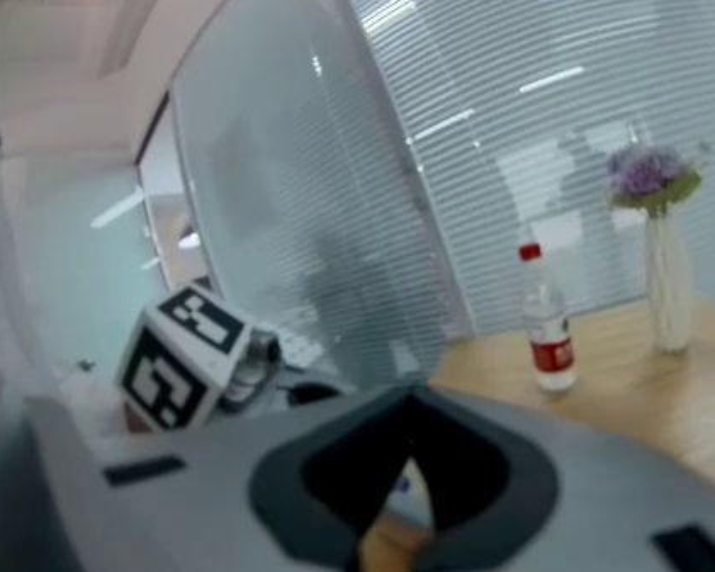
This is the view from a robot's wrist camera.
Say the depth of the spot at pixel (481, 214). Report lengths in m. Answer in JSON.
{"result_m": 0.521}
At what distance from the camera does the spot at pixel (630, 272) appear (m)? Answer in JSON.
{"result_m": 0.367}
Give me the depth of the spot at pixel (508, 224). Report lengths in m. Answer in JSON.
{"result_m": 0.495}
So how far is the spot at pixel (481, 214) from the spot at pixel (247, 106) (m)? Answer in JSON.
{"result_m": 0.905}
between the spot at pixel (364, 243) and the spot at pixel (413, 87) which is further from camera
Answer in JSON.
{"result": "spot at pixel (364, 243)"}
